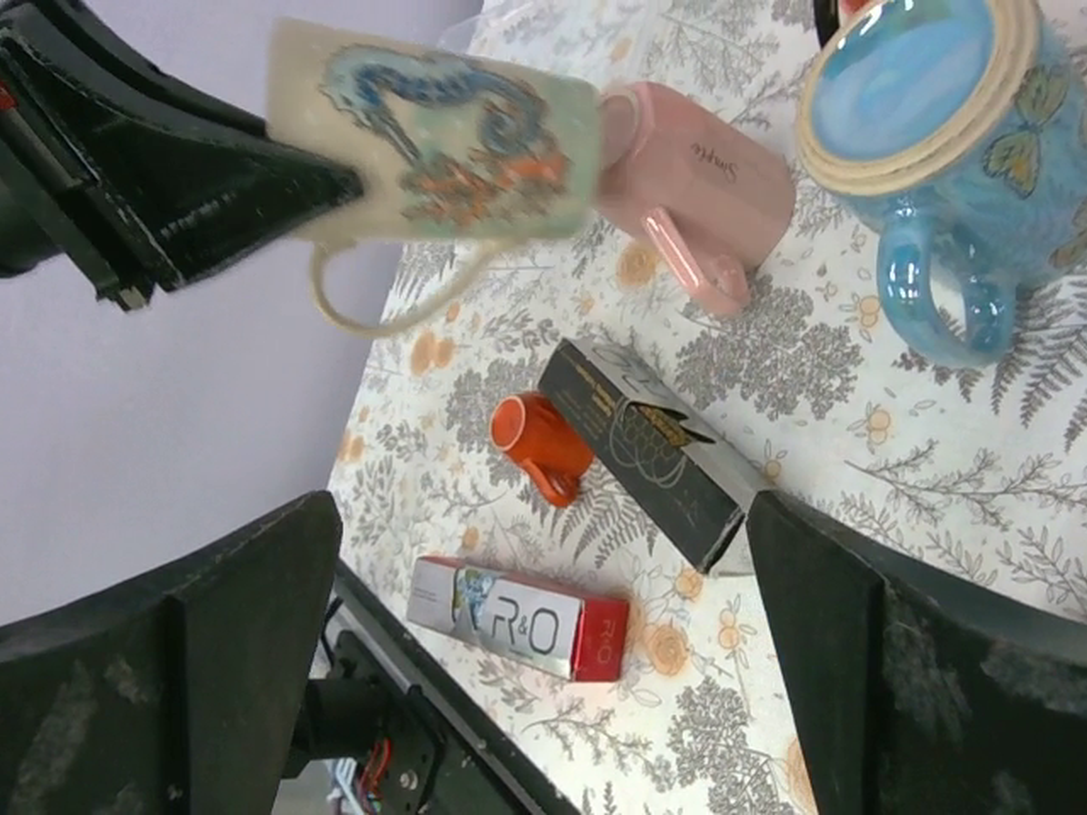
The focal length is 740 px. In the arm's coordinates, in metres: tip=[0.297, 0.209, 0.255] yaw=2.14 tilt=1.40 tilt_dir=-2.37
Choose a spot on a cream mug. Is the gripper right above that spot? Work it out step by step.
Cream mug: pixel (462, 134)
Where the gripper would land: (1004, 624)
Offset right in the picture ≈ -0.081 m
Offset up in the picture ≈ 0.182 m
Picture right, in the arm's axes = (cos(yaw), sin(yaw)) = (cos(2.14), sin(2.14)) = (-0.539, 0.842)
Picture up, in the arm's axes = (-sin(yaw), cos(yaw)) = (-0.842, -0.539)
Move = offset right × picture right + offset up × picture up = -0.081 × (-0.539, 0.842) + 0.182 × (-0.842, -0.539) = (-0.110, -0.166) m
Goal = tip + move = (0.297, 0.209) + (-0.110, -0.166) = (0.187, 0.043) m
Length of the move = √((-0.110)² + (-0.166)²) = 0.199 m
Lined up (within 0.02 m)? 0.199 ≥ 0.02, so no
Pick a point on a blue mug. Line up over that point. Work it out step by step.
Blue mug: pixel (957, 143)
Where the gripper would land: (1004, 624)
Offset right in the picture ≈ 0.062 m (measured parallel to the ground, though from here the point appears left of the landing spot)
Offset up in the picture ≈ 0.132 m
Picture right, in the arm's axes = (cos(yaw), sin(yaw)) = (cos(2.14), sin(2.14)) = (-0.539, 0.842)
Picture up, in the arm's axes = (-sin(yaw), cos(yaw)) = (-0.842, -0.539)
Move = offset right × picture right + offset up × picture up = 0.062 × (-0.539, 0.842) + 0.132 × (-0.842, -0.539) = (-0.145, -0.019) m
Goal = tip + move = (0.297, 0.209) + (-0.145, -0.019) = (0.152, 0.190) m
Length of the move = √((-0.145)² + (-0.019)²) = 0.146 m
Lined up before the move (within 0.02 m)? 0.146 ≥ 0.02, so no
